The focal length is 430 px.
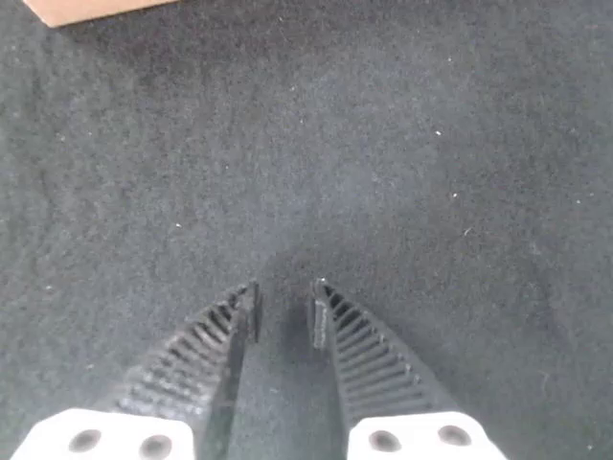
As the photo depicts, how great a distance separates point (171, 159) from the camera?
6.12 inches

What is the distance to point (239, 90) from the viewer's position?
15.7 cm

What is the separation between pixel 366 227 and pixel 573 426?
0.10 m

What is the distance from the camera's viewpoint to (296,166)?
6.15 inches

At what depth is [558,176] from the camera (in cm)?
15.7

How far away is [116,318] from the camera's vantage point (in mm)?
153

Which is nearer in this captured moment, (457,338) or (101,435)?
(101,435)

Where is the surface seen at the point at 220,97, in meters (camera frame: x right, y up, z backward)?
(-0.029, 0.046, -0.157)

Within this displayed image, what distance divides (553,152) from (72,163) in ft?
0.56

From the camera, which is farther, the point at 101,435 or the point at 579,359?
the point at 579,359

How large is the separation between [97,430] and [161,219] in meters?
0.09

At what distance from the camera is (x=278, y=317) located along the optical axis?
15.3cm

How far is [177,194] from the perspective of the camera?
15.5 cm

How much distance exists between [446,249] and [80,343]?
0.435ft

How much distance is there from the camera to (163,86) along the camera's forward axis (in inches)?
6.16

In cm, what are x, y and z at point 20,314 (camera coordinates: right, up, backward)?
(-9.8, -3.2, -15.3)

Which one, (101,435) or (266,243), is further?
(266,243)

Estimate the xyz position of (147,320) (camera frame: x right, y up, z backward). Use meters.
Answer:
(-0.054, -0.034, -0.153)

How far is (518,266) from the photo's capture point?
15.5cm

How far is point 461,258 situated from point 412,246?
0.02m

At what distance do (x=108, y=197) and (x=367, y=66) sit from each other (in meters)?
0.10
